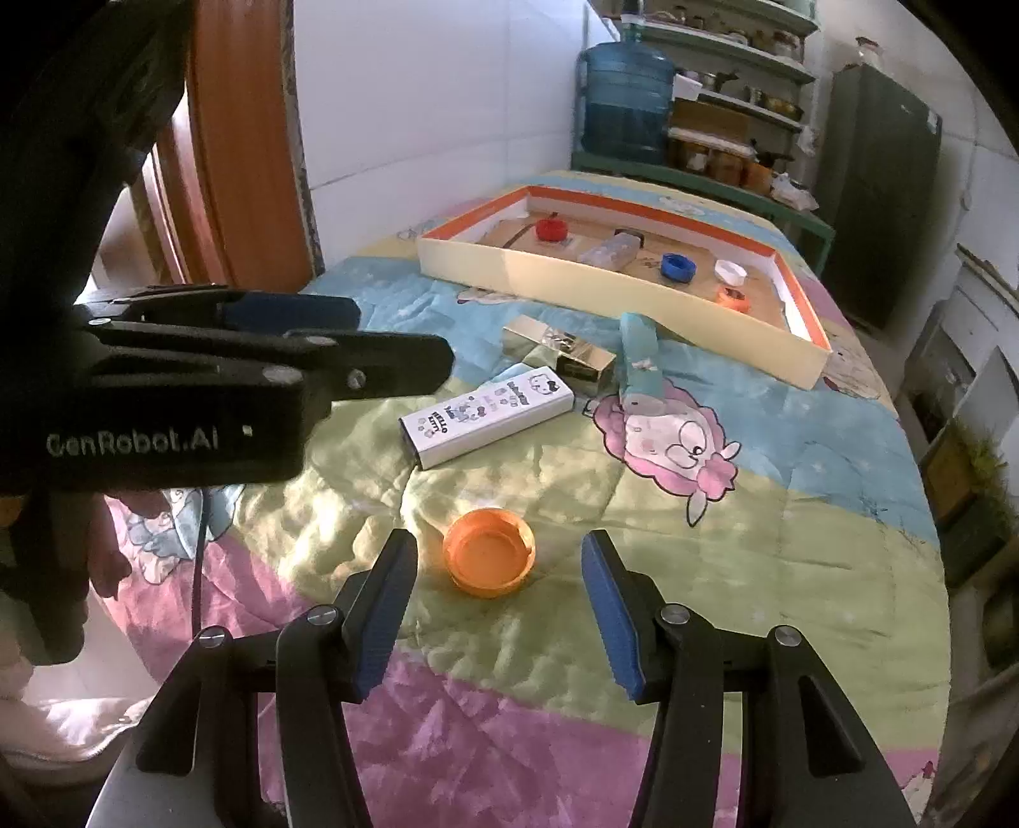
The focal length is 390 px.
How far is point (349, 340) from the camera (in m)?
0.089
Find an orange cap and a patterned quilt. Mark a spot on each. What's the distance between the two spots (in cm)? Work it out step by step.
Orange cap: pixel (490, 553), depth ≈ 13.0 cm
Patterned quilt: pixel (732, 574), depth ≈ 12.6 cm
Difference in the image plane ≈ 9.3 cm
Depth difference = 13.0 - 12.6 = 0.4 cm
Total distance = √(difference in the image plane² + depth difference²) = √(9.3² + 0.4²) = 9.3 cm
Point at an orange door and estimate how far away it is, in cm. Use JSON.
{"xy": [249, 160], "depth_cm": 18.7}
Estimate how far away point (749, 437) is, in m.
0.172
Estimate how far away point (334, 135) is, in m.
0.244
